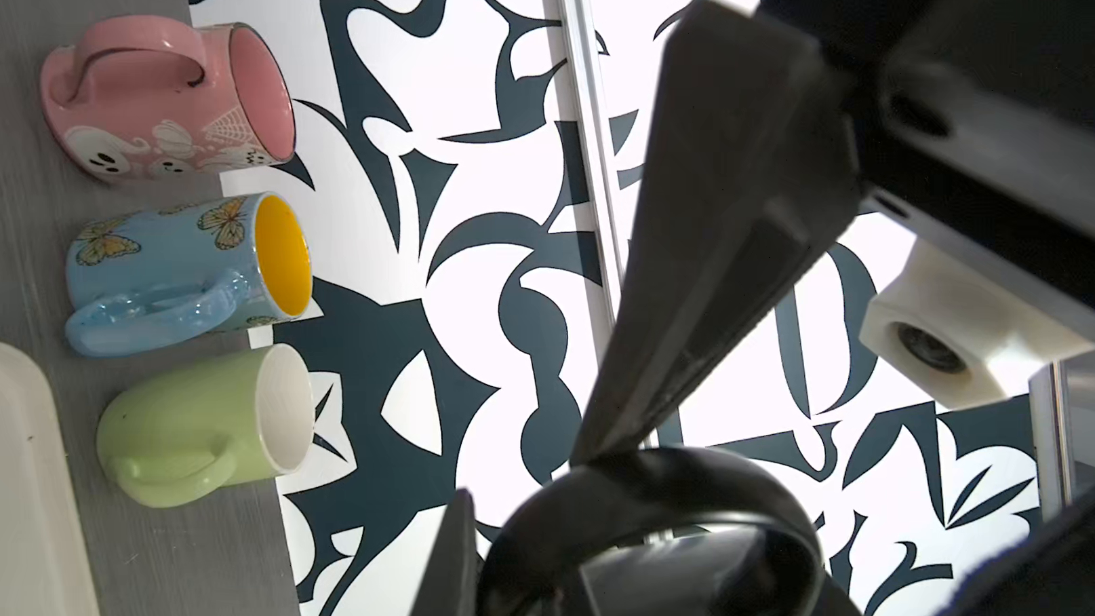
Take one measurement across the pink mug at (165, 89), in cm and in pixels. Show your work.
True size ~ 10.0 cm
Edge pixels: (157, 16), (175, 175)
Size in the image = sqrt((175 - 157)**2 + (175 - 16)**2) = 160 px
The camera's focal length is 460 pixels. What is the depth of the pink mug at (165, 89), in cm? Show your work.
Depth = focal length * true size / size in the image = 460 * 10.0 / 160 = 28.8 cm
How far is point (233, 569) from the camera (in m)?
0.39
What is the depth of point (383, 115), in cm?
51.7
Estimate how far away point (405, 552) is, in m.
0.54
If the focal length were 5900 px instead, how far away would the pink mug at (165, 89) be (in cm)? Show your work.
Depth = focal length * true size / size in the image = 5900 * 10.0 / 160 = 368.8 cm
